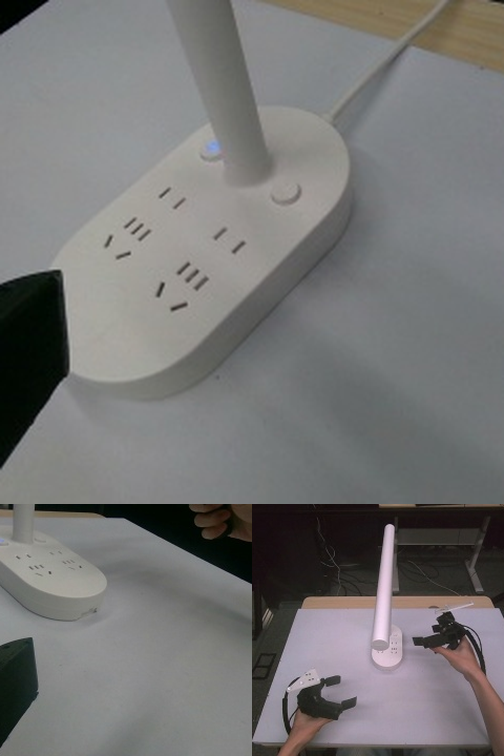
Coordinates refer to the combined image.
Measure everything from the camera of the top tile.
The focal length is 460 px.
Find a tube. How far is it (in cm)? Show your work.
Position in the image: (220, 83)
Opposite edges: (201, 94), (246, 78)
Size in the image = √((246 - 201)² + (94 - 78)²) = 48 px
Actual size ≈ 2.0 cm
Distance = focal length · actual size / size in the image = 460 · 2.0 / 48 = 19.2 cm
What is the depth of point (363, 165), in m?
0.262
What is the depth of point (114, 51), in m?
0.387
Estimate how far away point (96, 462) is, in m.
0.205
